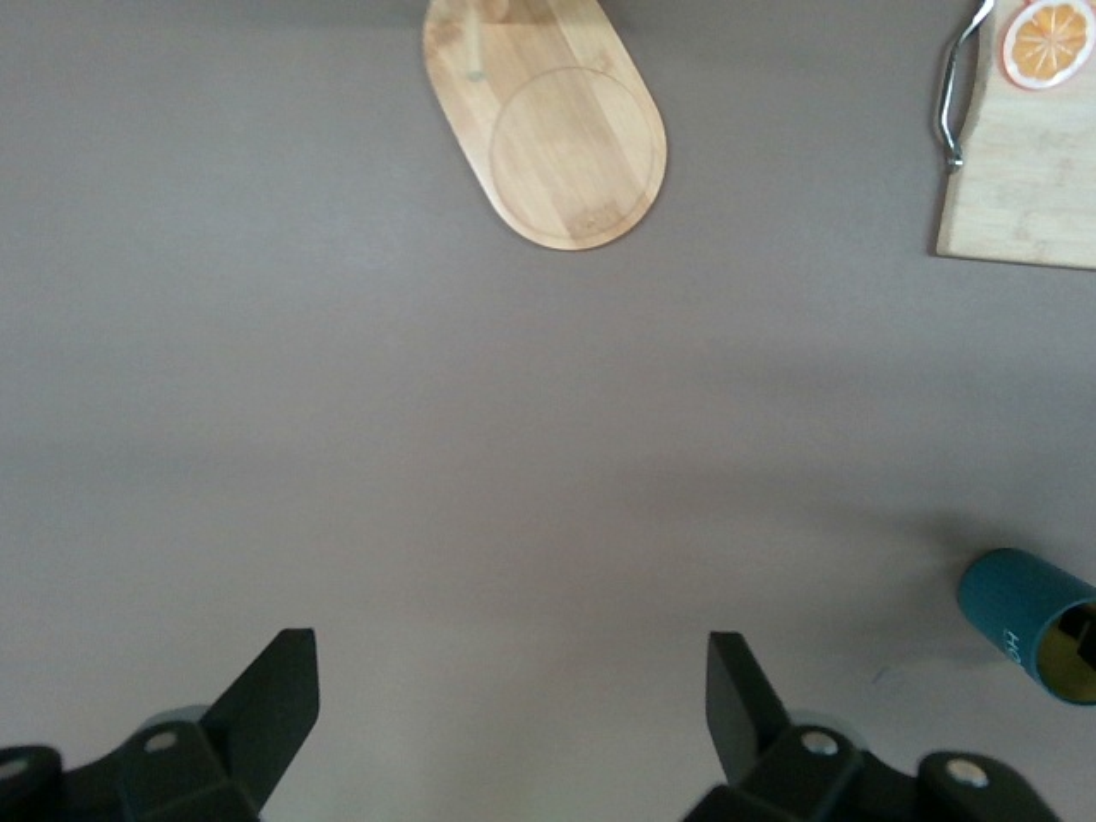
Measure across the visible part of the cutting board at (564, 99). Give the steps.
Real size ≈ 13.8 cm
Endpoints: (462, 150), (634, 65)
Apparent size = √((634 − 462)² + (150 − 65)²) = 192 px
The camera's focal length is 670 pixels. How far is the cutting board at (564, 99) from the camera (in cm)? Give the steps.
Depth = focal length × real size ÷ apparent size = 670 × 13.8 ÷ 192 = 48.2 cm
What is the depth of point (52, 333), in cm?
53.1
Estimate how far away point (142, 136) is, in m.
0.500
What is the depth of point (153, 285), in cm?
52.2
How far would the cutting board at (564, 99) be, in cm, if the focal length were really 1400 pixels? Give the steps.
Depth = focal length × real size ÷ apparent size = 1400 × 13.8 ÷ 192 = 100.6 cm
